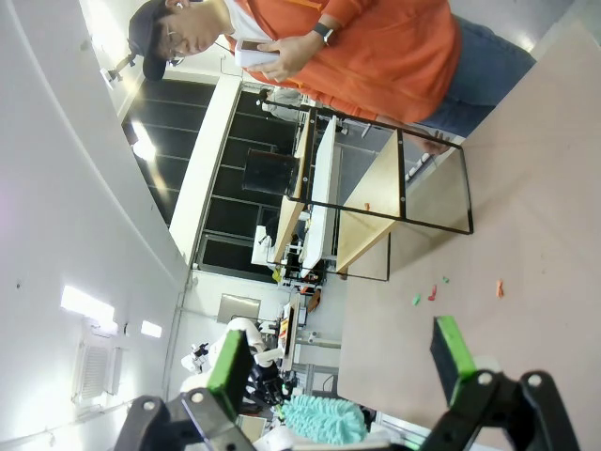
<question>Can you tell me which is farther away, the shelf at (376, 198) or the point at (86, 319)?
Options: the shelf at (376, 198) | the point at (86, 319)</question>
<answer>the point at (86, 319)</answer>
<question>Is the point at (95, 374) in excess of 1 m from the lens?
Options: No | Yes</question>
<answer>Yes</answer>
